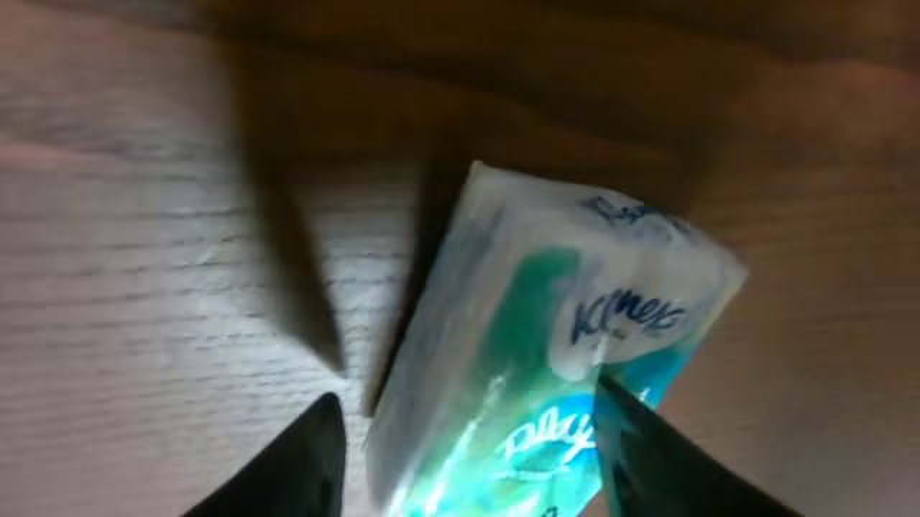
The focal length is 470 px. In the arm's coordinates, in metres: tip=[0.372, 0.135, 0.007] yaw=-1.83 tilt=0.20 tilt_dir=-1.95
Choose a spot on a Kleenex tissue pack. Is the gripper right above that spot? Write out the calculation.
Kleenex tissue pack: pixel (580, 282)
Spot straight below the gripper: (454, 427)
Error right in the picture ≈ 0.017 m
Error up in the picture ≈ 0.038 m
Picture right, in the arm's axes = (cos(yaw), sin(yaw)) = (cos(-1.83), sin(-1.83)) = (-0.256, -0.967)
Picture up, in the arm's axes = (-sin(yaw), cos(yaw)) = (0.967, -0.256)
Move = error right · picture right + error up · picture up = 0.017 · (-0.256, -0.967) + 0.038 · (0.967, -0.256) = (0.032, -0.026) m
New position = tip + move = (0.372, 0.135) + (0.032, -0.026) = (0.404, 0.109) m
Distance to move = √(0.032² + (-0.026)²) = 0.041 m
Lined up (within 0.02 m)? 0.041 ≥ 0.02, so no
